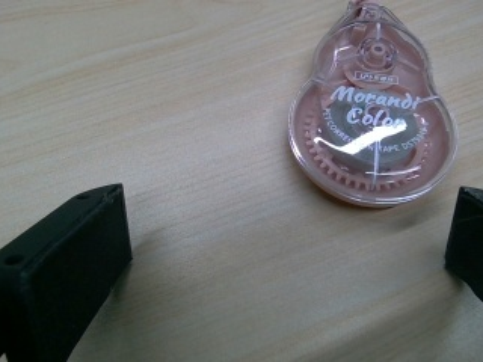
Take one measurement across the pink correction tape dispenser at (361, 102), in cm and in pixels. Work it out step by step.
True size ≈ 5.0 cm
Edges: (309, 80), (454, 141)
Size in pixels = sqrt((454 - 309)^2 + (141 - 80)^2) = 157 px
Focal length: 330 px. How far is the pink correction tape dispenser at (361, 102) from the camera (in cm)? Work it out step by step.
Depth = focal length * true size / size in pixels = 330 * 5.0 / 157 = 10.5 cm
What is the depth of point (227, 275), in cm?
9.5
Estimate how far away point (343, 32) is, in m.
0.12
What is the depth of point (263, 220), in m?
0.10
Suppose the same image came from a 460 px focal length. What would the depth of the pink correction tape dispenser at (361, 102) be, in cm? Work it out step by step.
Depth = focal length * true size / size in pixels = 460 * 5.0 / 157 = 14.6 cm
